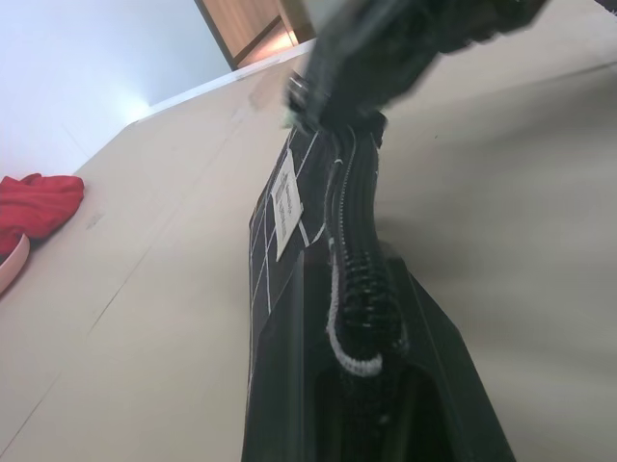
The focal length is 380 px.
[request] The spot at (298, 166) or the spot at (67, 167): which one is farther away from the camera?
[reply] Comparing how far the spot at (298, 166) and the spot at (67, 167) are from the camera, the farther is the spot at (67, 167).
[request] What is the true 3D distance from the spot at (103, 157) to the spot at (118, 253)? Roughly is fine.
[reply] The spot at (103, 157) and the spot at (118, 253) sit about 17 in from each other.
[request] Could you figure out which of the spot at (451, 39) and the spot at (118, 253) is farther away?
[reply] Of the spot at (451, 39) and the spot at (118, 253), the one sitting further away is the spot at (118, 253).
